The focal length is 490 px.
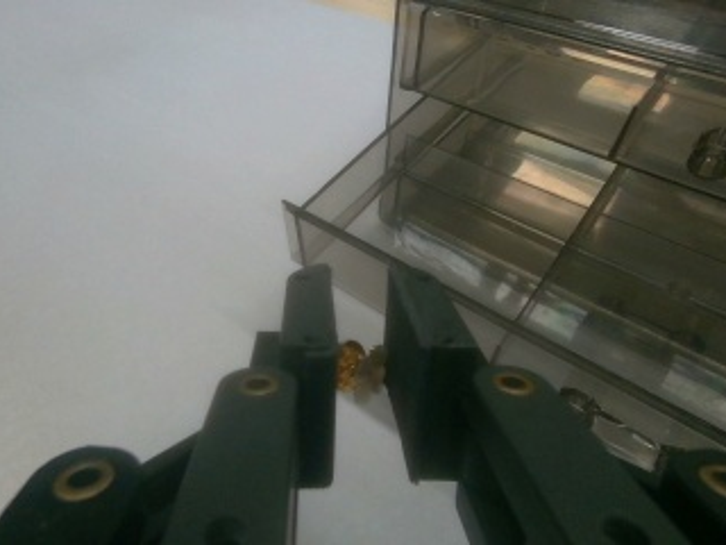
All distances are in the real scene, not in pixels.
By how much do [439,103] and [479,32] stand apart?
0.032m

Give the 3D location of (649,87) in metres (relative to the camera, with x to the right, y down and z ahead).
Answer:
(0.079, -0.051, 0.143)

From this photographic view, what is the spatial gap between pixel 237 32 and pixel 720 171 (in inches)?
13.73

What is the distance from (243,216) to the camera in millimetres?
243

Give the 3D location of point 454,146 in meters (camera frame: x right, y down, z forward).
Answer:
(0.034, -0.048, 0.192)

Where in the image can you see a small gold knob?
(352, 366)

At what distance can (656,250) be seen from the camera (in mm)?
170

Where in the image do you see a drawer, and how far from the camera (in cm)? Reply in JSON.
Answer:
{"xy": [516, 273], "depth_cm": 20.9}

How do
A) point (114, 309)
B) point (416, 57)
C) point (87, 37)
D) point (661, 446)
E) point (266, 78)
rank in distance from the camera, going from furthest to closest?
point (87, 37)
point (266, 78)
point (114, 309)
point (416, 57)
point (661, 446)

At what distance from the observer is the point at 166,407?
17.5cm

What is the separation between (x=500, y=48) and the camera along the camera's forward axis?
0.529 ft

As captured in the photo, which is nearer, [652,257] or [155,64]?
[652,257]

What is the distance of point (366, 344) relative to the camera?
0.197 metres

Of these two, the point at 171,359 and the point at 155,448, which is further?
the point at 171,359

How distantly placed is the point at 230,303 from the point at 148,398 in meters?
0.051

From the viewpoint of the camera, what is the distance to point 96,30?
37.7cm

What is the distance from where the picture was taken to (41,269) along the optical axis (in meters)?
0.215

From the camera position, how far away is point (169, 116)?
11.80 inches

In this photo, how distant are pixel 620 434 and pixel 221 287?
155 millimetres
